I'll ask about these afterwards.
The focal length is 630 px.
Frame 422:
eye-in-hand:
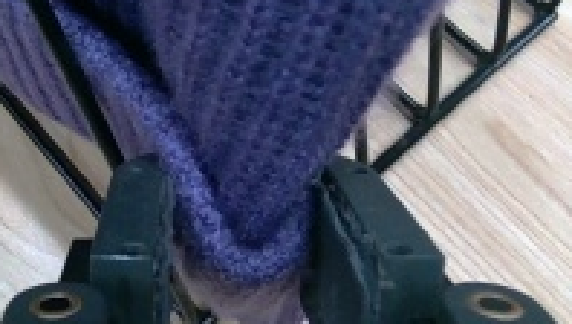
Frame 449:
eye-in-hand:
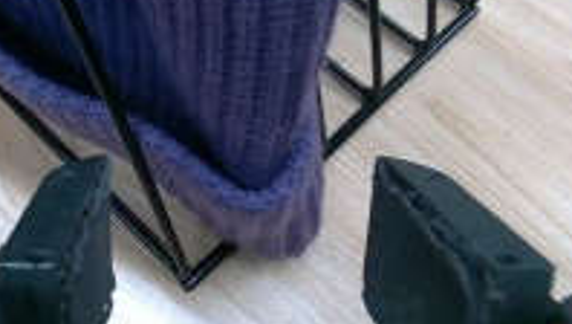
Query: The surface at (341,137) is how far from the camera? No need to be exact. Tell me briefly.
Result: Roughly 221 mm.
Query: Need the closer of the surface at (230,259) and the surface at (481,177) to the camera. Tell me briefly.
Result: Closer: the surface at (230,259)
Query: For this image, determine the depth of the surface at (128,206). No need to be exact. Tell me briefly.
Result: About 196 mm from the camera.
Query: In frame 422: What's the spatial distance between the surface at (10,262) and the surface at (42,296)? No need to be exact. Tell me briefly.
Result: Close to 111 mm.
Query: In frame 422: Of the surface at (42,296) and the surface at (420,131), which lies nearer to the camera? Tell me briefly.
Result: Going with the surface at (42,296).
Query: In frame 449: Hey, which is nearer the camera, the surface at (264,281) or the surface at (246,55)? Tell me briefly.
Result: The surface at (246,55) is nearer.
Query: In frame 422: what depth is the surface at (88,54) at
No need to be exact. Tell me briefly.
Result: About 91 mm from the camera.
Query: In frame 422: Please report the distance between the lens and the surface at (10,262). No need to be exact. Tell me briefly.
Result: Depth: 162 mm.
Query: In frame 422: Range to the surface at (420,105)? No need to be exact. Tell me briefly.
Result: About 200 mm from the camera.
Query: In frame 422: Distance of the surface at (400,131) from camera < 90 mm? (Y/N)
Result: N
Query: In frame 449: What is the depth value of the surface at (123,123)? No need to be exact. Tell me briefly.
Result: Roughly 140 mm from the viewpoint.
